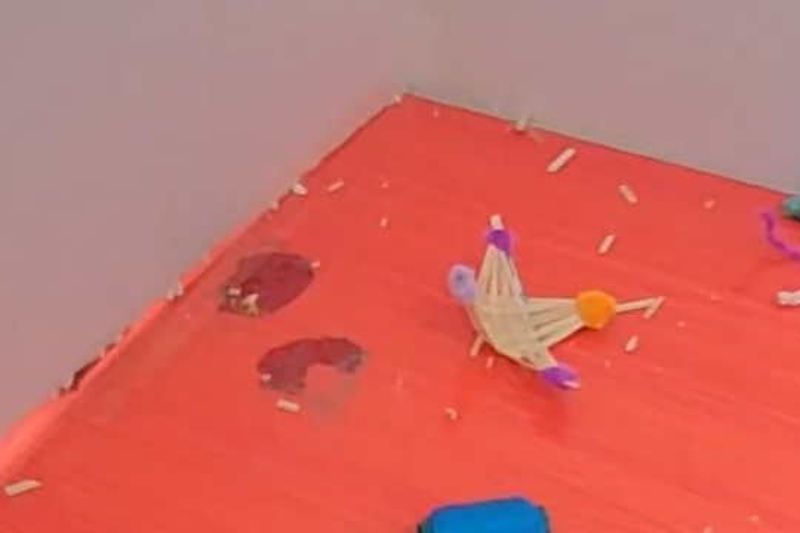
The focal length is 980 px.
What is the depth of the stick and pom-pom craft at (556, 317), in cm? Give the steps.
Endpoints: (490, 218), (661, 304)
True span ≈ 10.4 cm
Span in pixels = √((661 - 490)² + (304 - 218)²) = 191 px
Distance from the camera = focal length · true span / span in pixels = 980 · 10.4 / 191 = 53.4 cm
